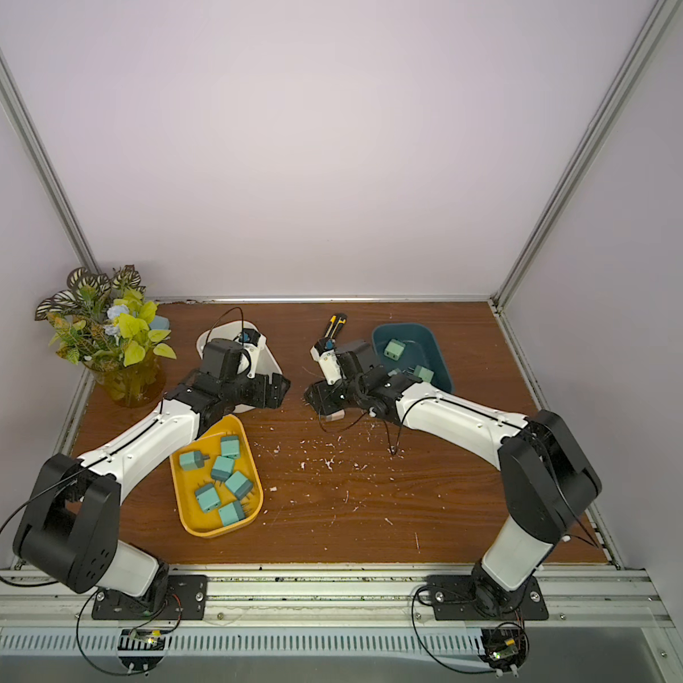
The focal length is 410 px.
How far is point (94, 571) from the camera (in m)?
0.446
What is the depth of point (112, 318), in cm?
85.2
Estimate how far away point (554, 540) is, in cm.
46.4
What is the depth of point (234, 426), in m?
0.913
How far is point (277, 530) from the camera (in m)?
0.830
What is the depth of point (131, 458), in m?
0.495
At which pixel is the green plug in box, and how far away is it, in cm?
(395, 348), 108.7 cm
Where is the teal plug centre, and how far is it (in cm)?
(222, 467), 88.7 cm
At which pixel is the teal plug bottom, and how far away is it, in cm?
(239, 485), 85.4 cm
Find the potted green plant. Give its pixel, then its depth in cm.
(108, 324), 84.9 cm
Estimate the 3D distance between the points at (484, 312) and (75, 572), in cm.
117.9
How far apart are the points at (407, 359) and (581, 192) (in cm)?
54.4
